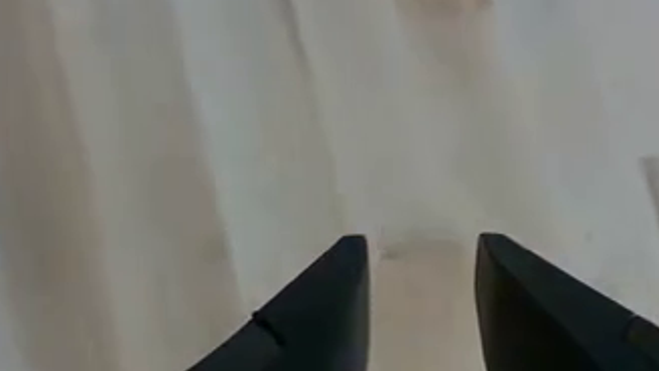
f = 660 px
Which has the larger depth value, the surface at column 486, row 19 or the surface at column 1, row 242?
the surface at column 486, row 19

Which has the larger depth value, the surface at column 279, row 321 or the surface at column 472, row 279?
the surface at column 472, row 279

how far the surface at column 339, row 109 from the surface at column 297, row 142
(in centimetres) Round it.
about 2cm

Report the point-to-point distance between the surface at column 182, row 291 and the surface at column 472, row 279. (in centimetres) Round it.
about 11cm

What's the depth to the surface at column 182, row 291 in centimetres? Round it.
about 24cm

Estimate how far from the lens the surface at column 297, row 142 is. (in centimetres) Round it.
about 26cm

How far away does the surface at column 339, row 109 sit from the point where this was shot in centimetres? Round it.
about 26cm

